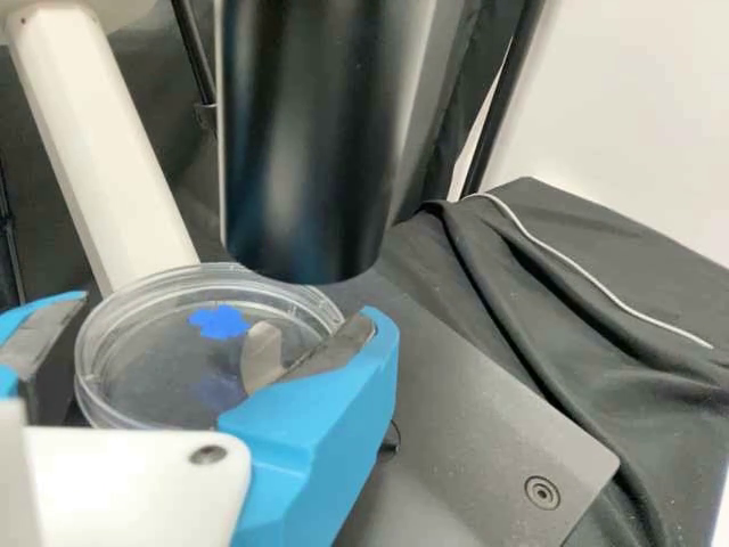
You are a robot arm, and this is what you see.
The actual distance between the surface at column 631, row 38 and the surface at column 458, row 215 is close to 35.7 centimetres.
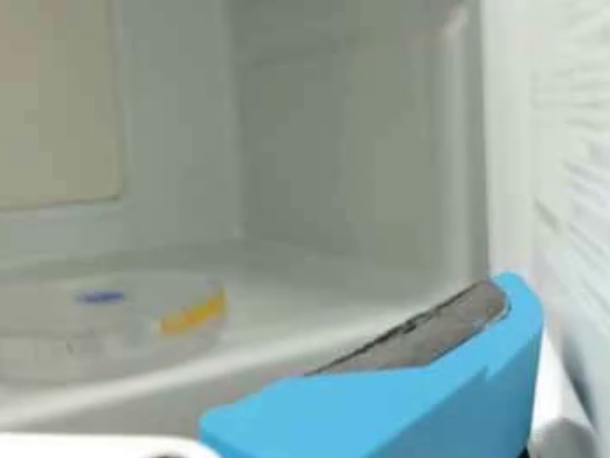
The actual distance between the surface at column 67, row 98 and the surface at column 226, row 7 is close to 12.6 centimetres.
